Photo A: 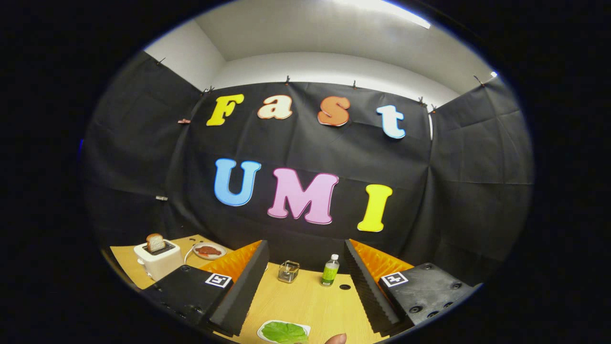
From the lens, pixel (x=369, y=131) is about 82 cm away.
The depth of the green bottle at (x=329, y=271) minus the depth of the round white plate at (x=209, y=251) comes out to -14 cm.
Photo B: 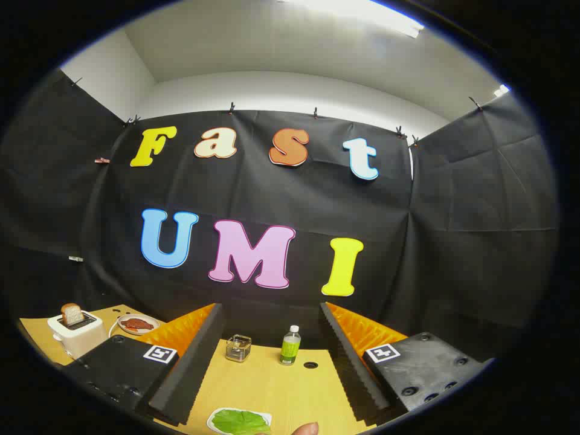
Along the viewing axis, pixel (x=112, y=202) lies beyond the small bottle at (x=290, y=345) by 29 cm.
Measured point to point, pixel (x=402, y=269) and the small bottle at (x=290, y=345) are 63 cm apart.
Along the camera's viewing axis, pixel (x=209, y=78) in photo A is 106 cm out.
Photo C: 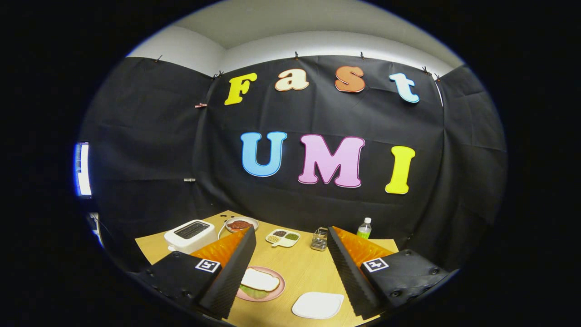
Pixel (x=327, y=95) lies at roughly 75 cm from the camera.
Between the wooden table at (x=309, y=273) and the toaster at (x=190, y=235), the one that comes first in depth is the toaster.
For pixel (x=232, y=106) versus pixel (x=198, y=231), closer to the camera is pixel (x=198, y=231).
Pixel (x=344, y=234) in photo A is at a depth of 76 cm.
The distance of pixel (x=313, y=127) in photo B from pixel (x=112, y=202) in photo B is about 123 cm.
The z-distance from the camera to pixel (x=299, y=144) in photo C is 81 cm.
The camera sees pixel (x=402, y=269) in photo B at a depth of 80 cm.
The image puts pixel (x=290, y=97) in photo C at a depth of 82 cm.
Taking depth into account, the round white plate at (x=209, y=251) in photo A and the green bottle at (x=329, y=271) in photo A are 67 cm apart.
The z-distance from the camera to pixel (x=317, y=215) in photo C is 81 cm.
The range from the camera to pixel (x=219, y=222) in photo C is 81 cm.
